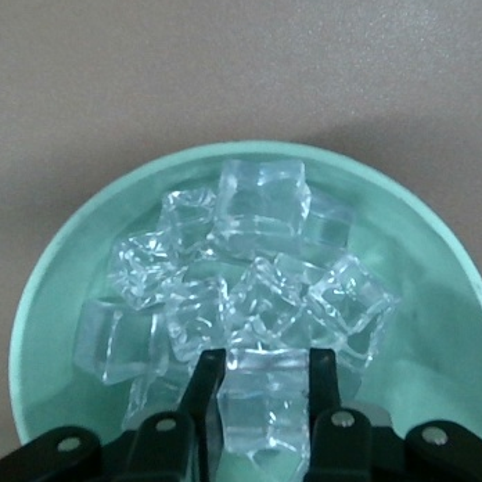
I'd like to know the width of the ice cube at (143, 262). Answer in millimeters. 21 mm
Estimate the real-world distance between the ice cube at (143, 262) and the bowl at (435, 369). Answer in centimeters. About 9.6 cm apart.
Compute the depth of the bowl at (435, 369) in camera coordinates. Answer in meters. About 0.164 m from the camera.
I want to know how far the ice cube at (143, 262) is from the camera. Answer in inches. Approximately 6.6 in.
